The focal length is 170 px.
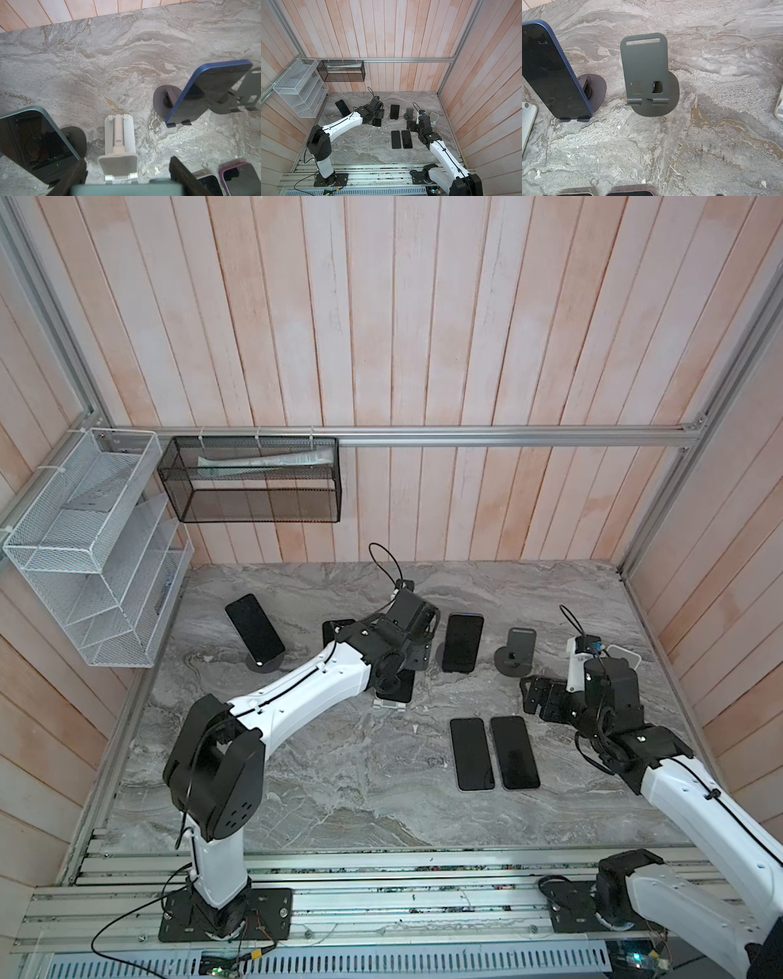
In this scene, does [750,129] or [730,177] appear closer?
[730,177]

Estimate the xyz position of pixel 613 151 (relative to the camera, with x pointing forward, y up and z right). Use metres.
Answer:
(0.252, -0.078, -0.061)

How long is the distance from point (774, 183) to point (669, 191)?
0.394ft

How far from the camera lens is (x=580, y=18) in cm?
40.6

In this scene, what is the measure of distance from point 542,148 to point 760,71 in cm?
36.9

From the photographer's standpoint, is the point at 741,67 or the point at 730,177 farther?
the point at 741,67

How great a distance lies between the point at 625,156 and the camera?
24.7 centimetres

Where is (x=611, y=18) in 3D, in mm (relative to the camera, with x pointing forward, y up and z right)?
(384, 168, -96)

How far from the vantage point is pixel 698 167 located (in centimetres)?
22.8

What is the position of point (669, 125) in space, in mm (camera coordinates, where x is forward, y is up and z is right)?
(257, -40, 23)

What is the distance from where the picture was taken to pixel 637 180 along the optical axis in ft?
0.757

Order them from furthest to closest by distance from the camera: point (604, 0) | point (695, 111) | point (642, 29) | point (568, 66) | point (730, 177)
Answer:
1. point (604, 0)
2. point (642, 29)
3. point (695, 111)
4. point (730, 177)
5. point (568, 66)

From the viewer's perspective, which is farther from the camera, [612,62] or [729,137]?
[612,62]

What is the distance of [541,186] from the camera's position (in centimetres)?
24.4

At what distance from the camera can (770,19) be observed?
1.016ft

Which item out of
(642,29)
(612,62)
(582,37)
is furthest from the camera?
(582,37)

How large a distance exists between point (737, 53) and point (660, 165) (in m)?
0.205

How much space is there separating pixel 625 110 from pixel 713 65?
158 mm

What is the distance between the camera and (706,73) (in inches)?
11.25

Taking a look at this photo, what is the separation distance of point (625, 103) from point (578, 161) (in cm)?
11.5

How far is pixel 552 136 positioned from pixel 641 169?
169mm

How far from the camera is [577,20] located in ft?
1.328

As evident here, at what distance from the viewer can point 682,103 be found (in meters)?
0.270
